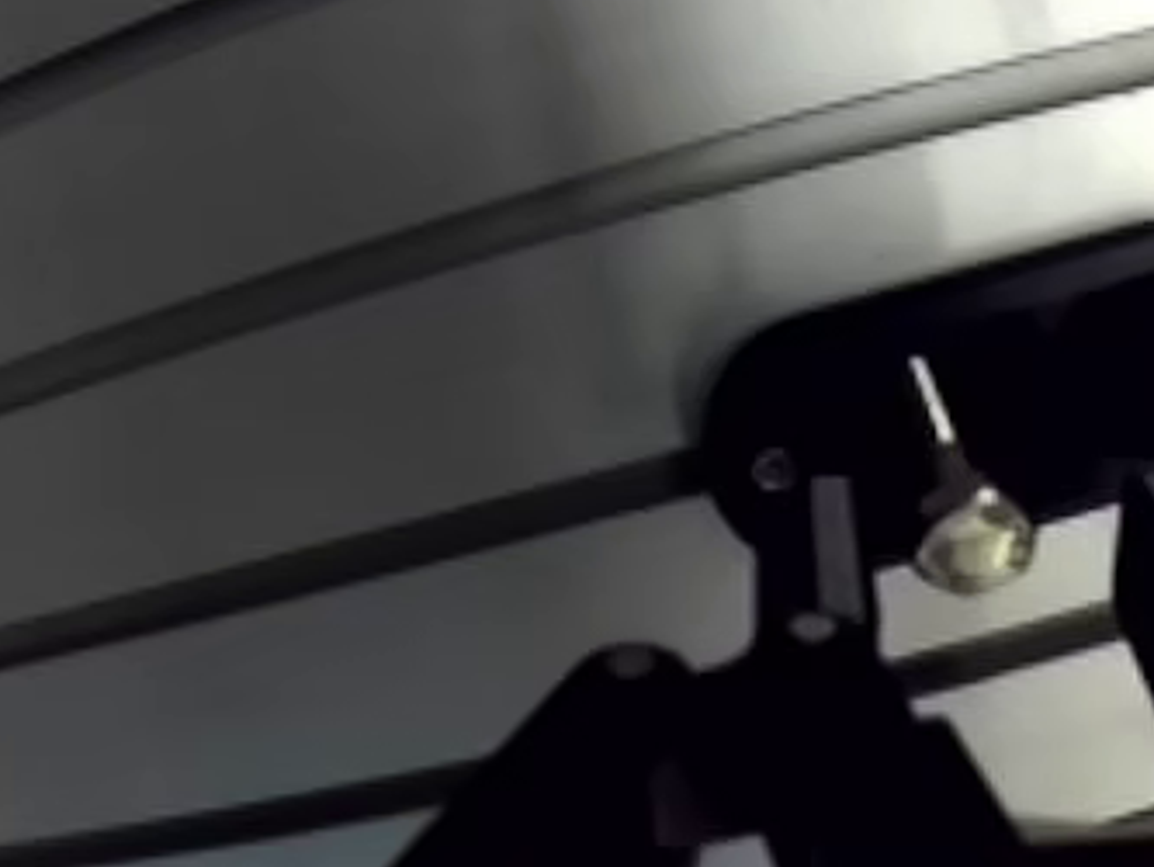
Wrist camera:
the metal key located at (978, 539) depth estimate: 180 millimeters.
